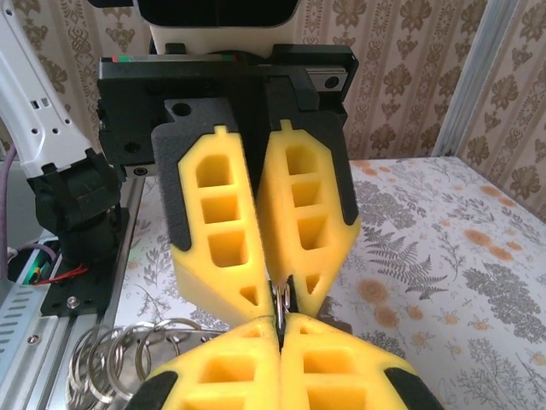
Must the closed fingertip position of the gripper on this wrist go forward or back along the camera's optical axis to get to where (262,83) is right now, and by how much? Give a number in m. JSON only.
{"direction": "forward", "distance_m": 0.025}

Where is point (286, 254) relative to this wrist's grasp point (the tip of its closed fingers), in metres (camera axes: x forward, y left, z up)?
(0.008, -0.002, 0.020)

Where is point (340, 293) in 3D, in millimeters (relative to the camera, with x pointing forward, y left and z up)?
(434, -85, -115)

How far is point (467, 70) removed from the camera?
2.456 feet

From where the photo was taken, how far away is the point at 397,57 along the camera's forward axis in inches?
28.11

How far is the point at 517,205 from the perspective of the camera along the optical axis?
0.64 meters

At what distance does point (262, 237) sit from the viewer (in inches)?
4.79

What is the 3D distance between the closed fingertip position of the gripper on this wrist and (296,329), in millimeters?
15

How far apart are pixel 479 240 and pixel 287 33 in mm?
545

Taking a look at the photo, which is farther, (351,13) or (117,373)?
(351,13)

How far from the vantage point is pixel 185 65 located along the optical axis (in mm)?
113

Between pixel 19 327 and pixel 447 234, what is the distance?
60.6 cm

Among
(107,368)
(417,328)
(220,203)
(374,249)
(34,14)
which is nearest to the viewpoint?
(220,203)

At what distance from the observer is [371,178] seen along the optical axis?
68.5cm

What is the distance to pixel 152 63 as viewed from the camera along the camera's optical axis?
0.11 m

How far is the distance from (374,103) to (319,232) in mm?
733

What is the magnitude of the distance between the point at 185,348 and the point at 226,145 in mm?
315

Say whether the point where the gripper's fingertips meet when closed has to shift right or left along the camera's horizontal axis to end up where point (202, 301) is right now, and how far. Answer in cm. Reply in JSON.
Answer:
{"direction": "left", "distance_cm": 2.4}

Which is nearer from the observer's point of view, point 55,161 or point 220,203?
point 220,203

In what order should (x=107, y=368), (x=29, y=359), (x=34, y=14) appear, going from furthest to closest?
(x=34, y=14) → (x=29, y=359) → (x=107, y=368)

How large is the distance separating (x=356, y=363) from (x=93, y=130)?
29.16 inches

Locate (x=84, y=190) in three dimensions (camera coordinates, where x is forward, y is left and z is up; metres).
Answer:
(0.369, 0.213, 0.015)

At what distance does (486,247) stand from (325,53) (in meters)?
0.52

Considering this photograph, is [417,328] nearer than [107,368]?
No

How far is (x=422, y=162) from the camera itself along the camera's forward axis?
0.76 m

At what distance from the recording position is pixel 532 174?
2.146 feet

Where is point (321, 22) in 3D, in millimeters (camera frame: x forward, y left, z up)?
(644, -89, 354)
